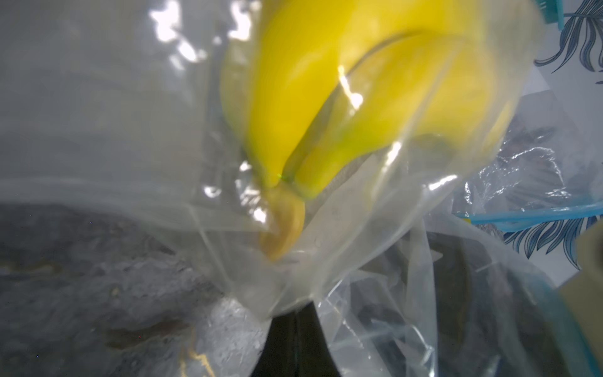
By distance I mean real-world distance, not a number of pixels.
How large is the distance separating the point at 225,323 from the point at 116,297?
49 millimetres

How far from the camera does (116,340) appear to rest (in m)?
0.08

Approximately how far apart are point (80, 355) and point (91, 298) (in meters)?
0.02

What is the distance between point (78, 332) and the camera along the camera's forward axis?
77 mm

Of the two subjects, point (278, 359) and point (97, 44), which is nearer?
point (278, 359)

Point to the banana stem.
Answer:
[283, 225]

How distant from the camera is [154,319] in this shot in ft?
0.30

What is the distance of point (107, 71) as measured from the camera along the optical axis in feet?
0.27

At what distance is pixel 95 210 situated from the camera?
3.16 inches

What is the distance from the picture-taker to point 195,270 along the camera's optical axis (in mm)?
100

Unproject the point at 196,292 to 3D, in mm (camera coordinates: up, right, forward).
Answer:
(-51, -48, 100)

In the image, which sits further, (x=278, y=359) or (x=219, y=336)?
(x=219, y=336)

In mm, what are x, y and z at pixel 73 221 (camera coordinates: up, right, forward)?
(-15, -82, 77)

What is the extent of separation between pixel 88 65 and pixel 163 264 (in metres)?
0.08

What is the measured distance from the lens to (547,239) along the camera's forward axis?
503 millimetres

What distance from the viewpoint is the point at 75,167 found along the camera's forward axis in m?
0.08

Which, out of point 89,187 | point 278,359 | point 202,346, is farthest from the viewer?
point 202,346
